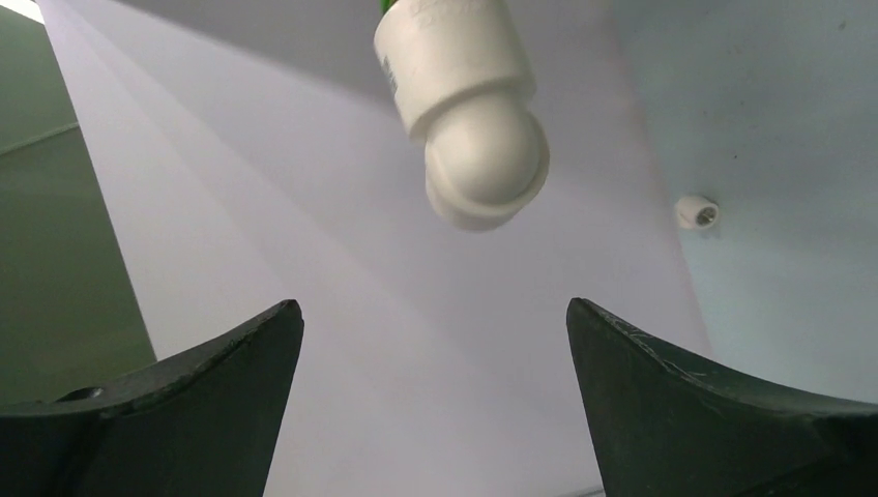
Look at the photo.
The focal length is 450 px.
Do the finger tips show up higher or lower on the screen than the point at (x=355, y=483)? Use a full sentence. In the picture, the finger tips appear higher than the point at (x=355, y=483).
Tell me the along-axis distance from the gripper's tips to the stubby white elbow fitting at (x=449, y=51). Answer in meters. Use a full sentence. The axial distance from the jaws to the stubby white elbow fitting at (x=449, y=51) is 0.025 meters.
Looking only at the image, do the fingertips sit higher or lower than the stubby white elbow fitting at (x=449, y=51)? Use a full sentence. In the image, the fingertips appear lower than the stubby white elbow fitting at (x=449, y=51).
